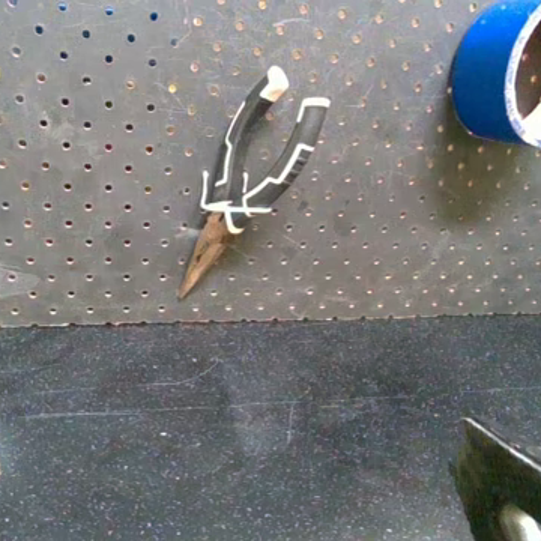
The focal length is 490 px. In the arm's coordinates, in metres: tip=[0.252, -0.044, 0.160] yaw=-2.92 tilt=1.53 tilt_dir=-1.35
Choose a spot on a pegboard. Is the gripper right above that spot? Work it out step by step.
Pegboard: pixel (433, 223)
Spot straight below the gripper: below the picture
Gap right in the picture ≈ 0.165 m
Gap up in the picture ≈ 0.292 m
Picture right, in the arm's axes = (cos(yaw), sin(yaw)) = (cos(-2.92), sin(-2.92)) = (-0.976, -0.220)
Picture up, in the arm's axes = (-sin(yaw), cos(yaw)) = (0.220, -0.976)
Move = gap right × picture right + gap up × picture up = 0.165 × (-0.976, -0.220) + 0.292 × (0.220, -0.976) = (-0.097, -0.321) m
Target = tip + move = (0.252, -0.044) + (-0.097, -0.321) = (0.155, -0.365) m
Length of the move = √((-0.097)² + (-0.321)²) = 0.335 m
Lined up (within 0.02 m)? 0.335 ≥ 0.02, so no
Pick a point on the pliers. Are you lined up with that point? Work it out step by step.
Pliers: pixel (236, 200)
Spot straight below the gripper: below the picture
Gap right in the picture ≈ 0.009 m
Gap up in the picture ≈ 0.238 m
Picture right, in the arm's axes = (cos(yaw), sin(yaw)) = (cos(-2.92), sin(-2.92)) = (-0.976, -0.220)
Picture up, in the arm's axes = (-sin(yaw), cos(yaw)) = (0.220, -0.976)
Move = gap right × picture right + gap up × picture up = 0.009 × (-0.976, -0.220) + 0.238 × (0.220, -0.976) = (0.044, -0.234) m
Target = tip + move = (0.252, -0.044) + (0.044, -0.234) = (0.296, -0.278) m
Length of the move = √(0.044² + (-0.234)²) = 0.238 m
Lined up (within 0.02 m)? 0.238 ≥ 0.02, so no
